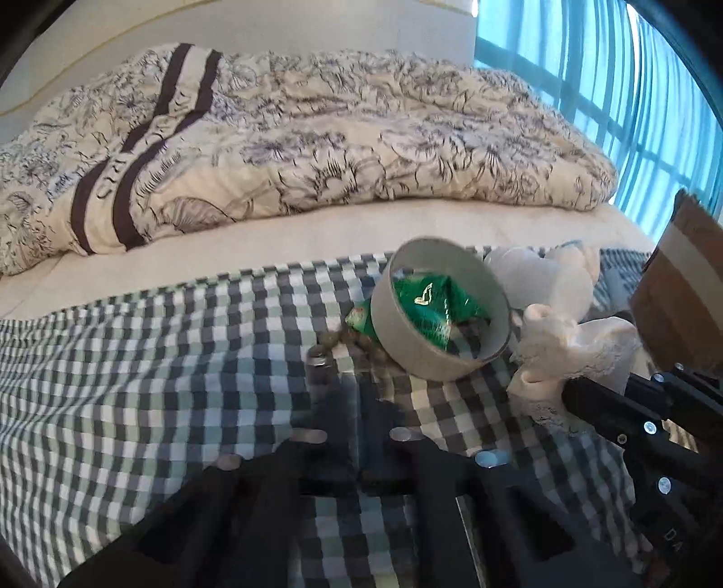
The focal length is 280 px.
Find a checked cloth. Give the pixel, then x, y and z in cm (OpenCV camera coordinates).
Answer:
(135,384), at (-13.4, 4.6, 13.1)

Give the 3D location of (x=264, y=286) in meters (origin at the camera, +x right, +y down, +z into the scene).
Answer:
(-0.062, -0.017, 0.191)

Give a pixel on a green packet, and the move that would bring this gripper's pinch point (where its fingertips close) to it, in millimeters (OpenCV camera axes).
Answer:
(429, 308), offset (43, -36, 18)

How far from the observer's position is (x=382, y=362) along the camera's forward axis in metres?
0.156

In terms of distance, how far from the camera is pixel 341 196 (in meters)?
0.281

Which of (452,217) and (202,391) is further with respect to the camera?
(452,217)

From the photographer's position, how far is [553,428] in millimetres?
117

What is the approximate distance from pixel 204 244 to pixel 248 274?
92mm

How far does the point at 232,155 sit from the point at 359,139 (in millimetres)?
141

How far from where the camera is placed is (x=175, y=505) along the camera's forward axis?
0.045m

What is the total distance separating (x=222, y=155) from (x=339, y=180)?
5.47 inches

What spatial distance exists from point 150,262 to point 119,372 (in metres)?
0.139

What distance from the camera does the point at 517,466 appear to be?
109 millimetres

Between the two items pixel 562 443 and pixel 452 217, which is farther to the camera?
pixel 452 217

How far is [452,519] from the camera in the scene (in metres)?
0.047

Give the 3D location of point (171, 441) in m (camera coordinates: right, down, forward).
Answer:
(-0.094, 0.068, 0.112)

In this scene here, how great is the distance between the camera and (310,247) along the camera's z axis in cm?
24.0

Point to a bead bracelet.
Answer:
[334, 339]

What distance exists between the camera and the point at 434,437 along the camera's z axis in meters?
0.125

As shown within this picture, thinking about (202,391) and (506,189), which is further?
(506,189)
